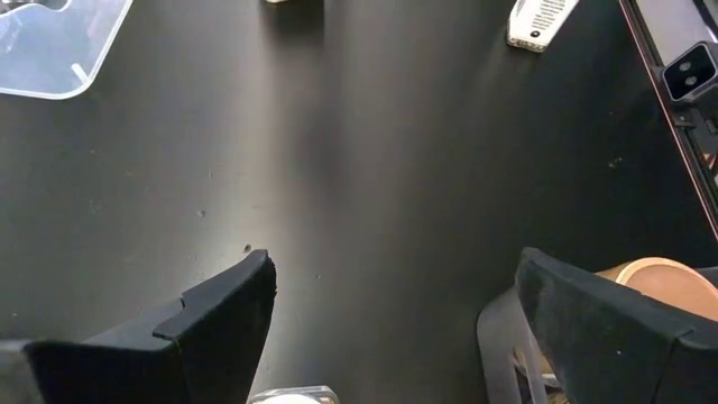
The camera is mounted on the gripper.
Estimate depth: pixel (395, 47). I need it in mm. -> ~363 mm
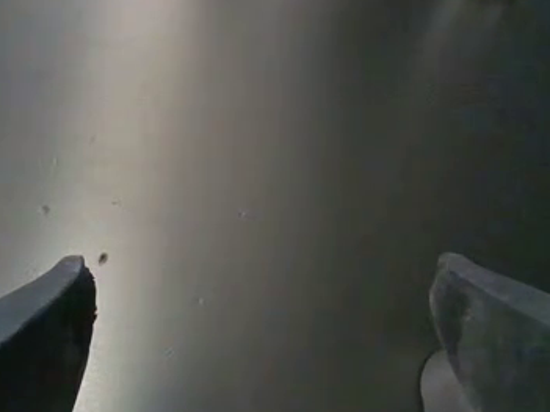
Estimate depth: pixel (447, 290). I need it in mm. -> ~105 mm
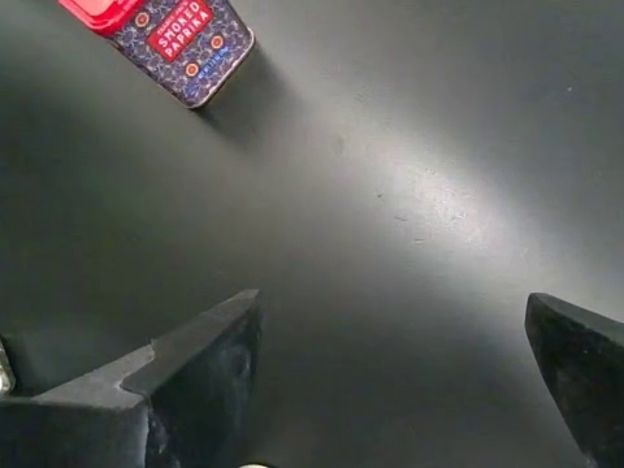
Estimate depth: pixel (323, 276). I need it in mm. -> ~234 mm
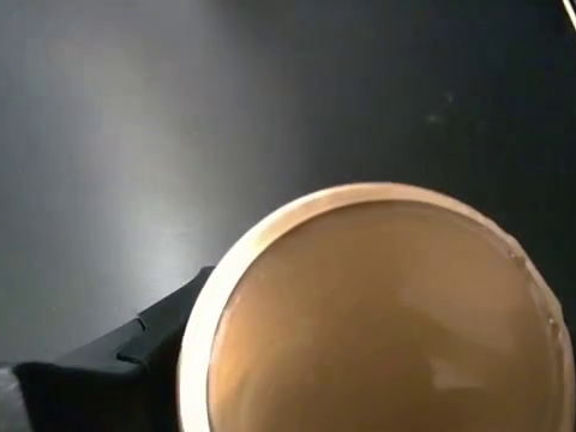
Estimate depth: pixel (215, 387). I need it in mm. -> ~66 mm
